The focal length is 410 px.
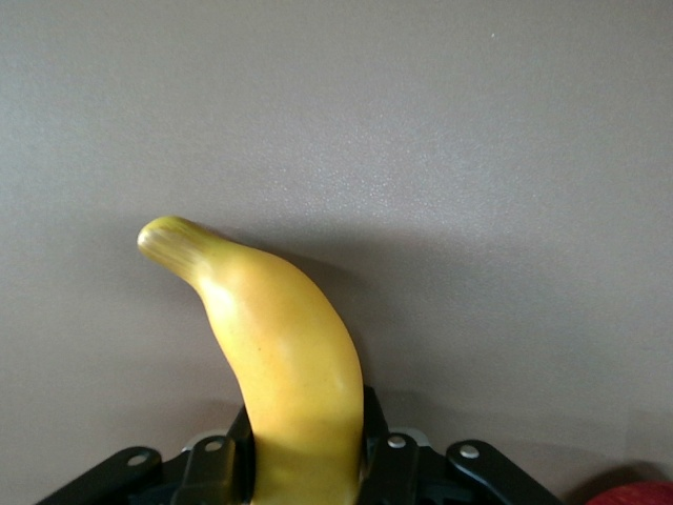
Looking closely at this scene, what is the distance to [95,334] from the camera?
0.155 m

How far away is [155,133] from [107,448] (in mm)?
123

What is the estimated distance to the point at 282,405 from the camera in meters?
0.121

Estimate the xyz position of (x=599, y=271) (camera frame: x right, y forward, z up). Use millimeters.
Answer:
(94, 147, -5)

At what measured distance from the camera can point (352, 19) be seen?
144mm

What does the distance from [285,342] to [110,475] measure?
55mm

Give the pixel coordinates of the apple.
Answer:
[631, 495]

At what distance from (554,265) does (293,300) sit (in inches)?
3.75

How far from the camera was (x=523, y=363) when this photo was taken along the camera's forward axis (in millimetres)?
150

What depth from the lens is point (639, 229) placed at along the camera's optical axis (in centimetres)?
14.5

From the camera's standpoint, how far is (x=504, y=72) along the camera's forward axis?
143 mm

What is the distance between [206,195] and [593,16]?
0.151 meters

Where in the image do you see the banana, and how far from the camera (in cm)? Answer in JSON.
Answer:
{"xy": [279, 358], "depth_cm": 12.1}

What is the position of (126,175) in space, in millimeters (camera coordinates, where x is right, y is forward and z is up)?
(-79, 150, 30)

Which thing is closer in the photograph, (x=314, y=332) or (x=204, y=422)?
(x=314, y=332)

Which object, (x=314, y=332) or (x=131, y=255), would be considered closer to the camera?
(x=314, y=332)

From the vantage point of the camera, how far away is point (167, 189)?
150 mm

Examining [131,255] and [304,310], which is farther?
[131,255]

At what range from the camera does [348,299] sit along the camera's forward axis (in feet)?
0.495
